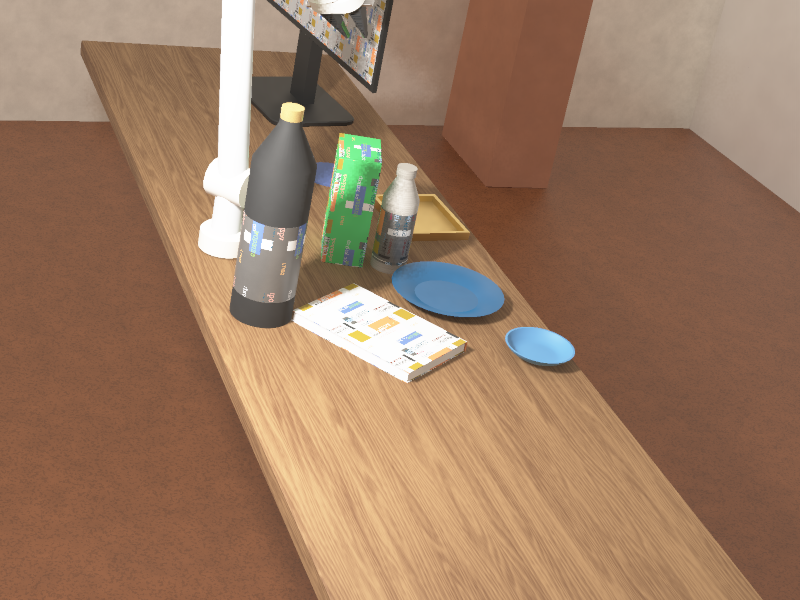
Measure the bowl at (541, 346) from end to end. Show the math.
Real size ≈ 9.8 cm
Edges: (506, 340), (574, 353)
Size in the image = √((574 − 506)² + (353 − 340)²) = 69 px
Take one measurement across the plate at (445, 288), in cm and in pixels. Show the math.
Real size ≈ 16.9 cm
Edges: (392, 278), (503, 300)
Size in the image = √((503 − 392)² + (300 − 278)²) = 113 px
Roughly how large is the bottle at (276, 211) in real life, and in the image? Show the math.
Real size ≈ 31.8 cm
Edges: (259, 327), (293, 103)
Size in the image = √((293 − 259)² + (327 − 103)²) = 227 px
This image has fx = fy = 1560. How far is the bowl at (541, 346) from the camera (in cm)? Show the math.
Depth = focal length × real size / size in the image = 1560 × 9.8 / 69 = 221.6 cm
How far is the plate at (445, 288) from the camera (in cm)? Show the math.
Depth = focal length × real size / size in the image = 1560 × 16.9 / 113 = 233.3 cm
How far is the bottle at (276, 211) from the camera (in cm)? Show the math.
Depth = focal length × real size / size in the image = 1560 × 31.8 / 227 = 218.5 cm
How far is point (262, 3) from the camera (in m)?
4.874
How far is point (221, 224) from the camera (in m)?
2.294
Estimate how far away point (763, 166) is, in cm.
541.6
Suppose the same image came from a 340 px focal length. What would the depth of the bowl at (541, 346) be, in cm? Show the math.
Depth = focal length × real size / size in the image = 340 × 9.8 / 69 = 48.3 cm
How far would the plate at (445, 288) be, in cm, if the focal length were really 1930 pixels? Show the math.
Depth = focal length × real size / size in the image = 1930 × 16.9 / 113 = 288.6 cm
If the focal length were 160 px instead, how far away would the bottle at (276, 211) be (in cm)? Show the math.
Depth = focal length × real size / size in the image = 160 × 31.8 / 227 = 22.4 cm
